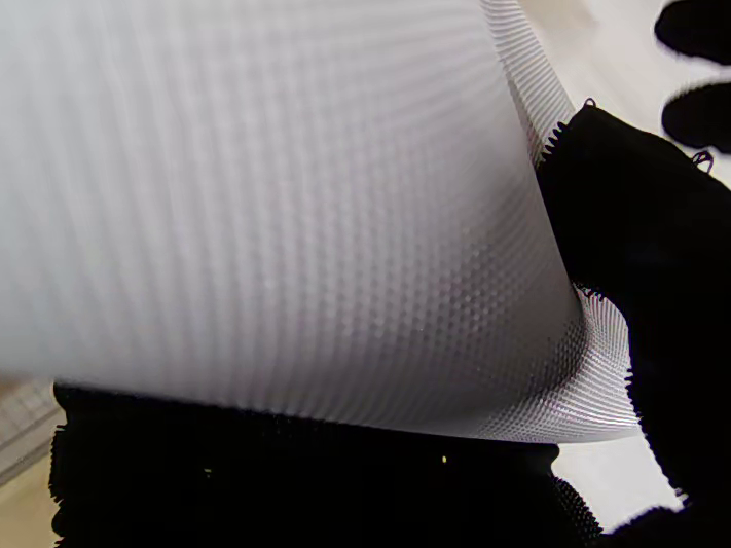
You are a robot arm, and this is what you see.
The z-distance from the camera to pixel (x=587, y=459) is 59.7 cm.
The z-distance from the camera to pixel (x=20, y=470) is 44.6 cm.
The z-distance from the camera to pixel (x=21, y=396) is 45.7 cm.
The z-distance from the camera to pixel (x=610, y=495) is 59.6 cm.
The z-distance from the camera to pixel (x=190, y=12) is 5.7 cm.
